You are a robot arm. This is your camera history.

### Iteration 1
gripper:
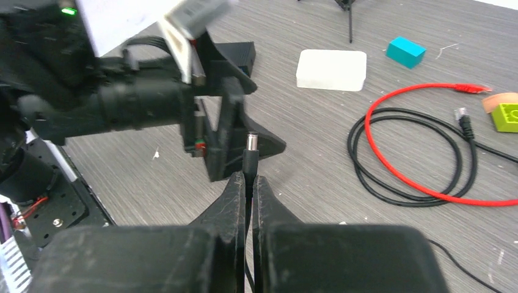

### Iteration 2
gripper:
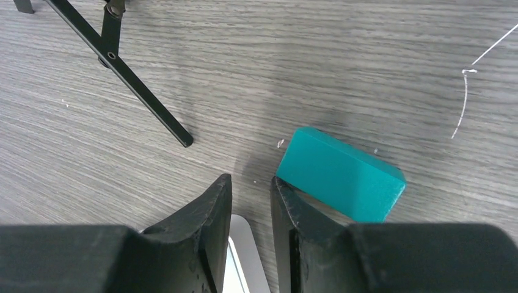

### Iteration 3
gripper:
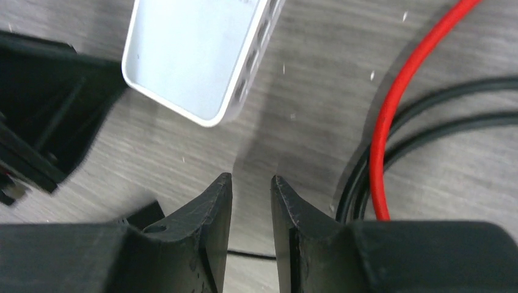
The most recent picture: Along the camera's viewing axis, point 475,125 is 11 cm out.
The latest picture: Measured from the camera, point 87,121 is 14 cm away.
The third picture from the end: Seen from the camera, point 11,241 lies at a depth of 35 cm.
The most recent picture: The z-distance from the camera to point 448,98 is 11 cm.
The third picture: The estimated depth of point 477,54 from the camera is 11 cm.
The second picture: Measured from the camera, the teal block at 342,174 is 11 cm away.
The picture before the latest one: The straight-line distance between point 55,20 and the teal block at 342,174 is 24 cm.
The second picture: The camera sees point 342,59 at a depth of 13 cm.
